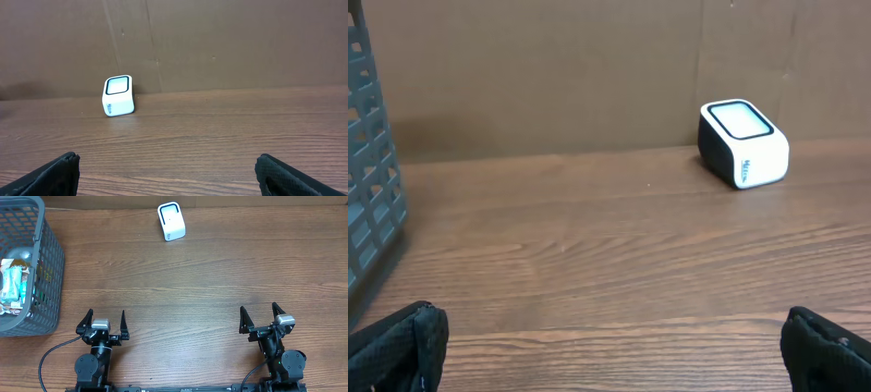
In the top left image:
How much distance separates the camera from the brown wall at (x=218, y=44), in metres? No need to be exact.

The camera is 0.55 m from the brown wall at (x=218, y=44).

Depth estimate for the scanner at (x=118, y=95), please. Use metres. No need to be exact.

0.52 m from the camera.

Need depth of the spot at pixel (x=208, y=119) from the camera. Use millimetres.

Depth: 458 mm.

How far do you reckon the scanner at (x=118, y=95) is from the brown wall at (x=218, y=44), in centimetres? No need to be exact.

About 35 cm apart.

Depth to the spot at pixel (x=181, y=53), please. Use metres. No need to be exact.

0.59 m, roughly.

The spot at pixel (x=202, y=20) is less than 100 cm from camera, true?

Yes

